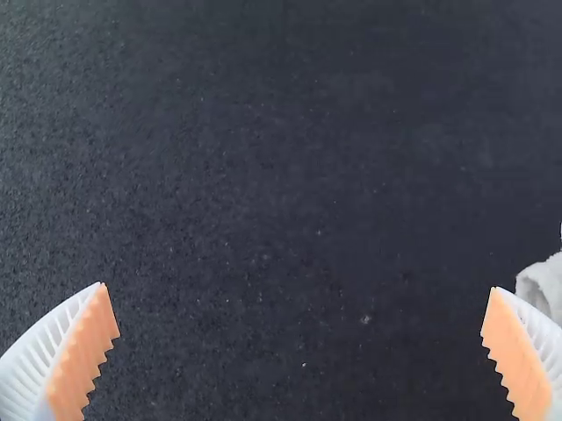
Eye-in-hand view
Which object has the greater depth, the surface at 23,170 or the surface at 443,78? -> The surface at 443,78.
Give me the range from the camera to the surface at 247,21. -> 286mm.
the surface at 417,124 or the surface at 162,335 nearer to camera -> The surface at 162,335.
